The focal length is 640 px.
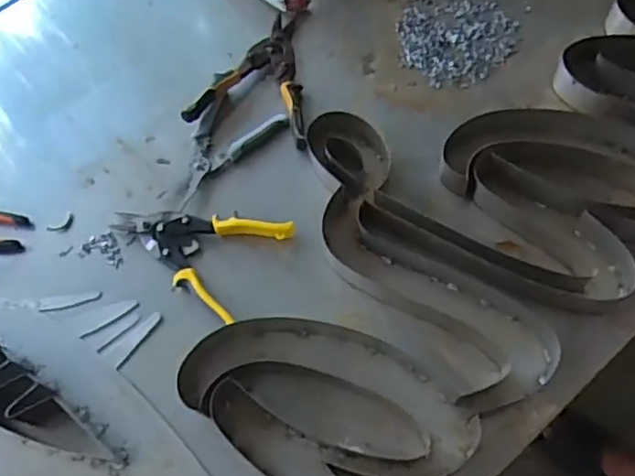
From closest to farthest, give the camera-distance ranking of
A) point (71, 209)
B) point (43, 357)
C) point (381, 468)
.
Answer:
point (381, 468) → point (43, 357) → point (71, 209)

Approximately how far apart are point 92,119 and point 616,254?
2.372ft

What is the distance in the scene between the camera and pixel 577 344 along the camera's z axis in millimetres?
734

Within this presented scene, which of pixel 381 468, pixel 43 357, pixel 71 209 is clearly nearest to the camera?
pixel 381 468

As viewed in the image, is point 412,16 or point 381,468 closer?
point 381,468

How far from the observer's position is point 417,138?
88.6 centimetres

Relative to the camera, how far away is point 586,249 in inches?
31.00

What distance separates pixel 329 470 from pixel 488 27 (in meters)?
0.659

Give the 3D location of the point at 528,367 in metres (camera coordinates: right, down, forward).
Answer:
(0.236, 0.144, 0.727)

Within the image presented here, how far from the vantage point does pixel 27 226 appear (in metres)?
0.868

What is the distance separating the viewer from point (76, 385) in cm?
78.0

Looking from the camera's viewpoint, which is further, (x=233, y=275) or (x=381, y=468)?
(x=233, y=275)

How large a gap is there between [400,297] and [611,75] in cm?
42.9

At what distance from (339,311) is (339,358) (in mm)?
63

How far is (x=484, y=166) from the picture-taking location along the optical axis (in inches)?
32.11

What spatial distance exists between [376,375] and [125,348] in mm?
303

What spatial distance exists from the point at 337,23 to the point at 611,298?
0.556 meters

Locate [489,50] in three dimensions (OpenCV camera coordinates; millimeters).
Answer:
(252, -275, 925)

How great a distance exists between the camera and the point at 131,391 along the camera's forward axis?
766 millimetres

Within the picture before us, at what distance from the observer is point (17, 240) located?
85.4cm

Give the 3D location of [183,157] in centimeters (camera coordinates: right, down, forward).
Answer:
(-18.7, -11.2, 89.3)

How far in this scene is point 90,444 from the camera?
0.736 m
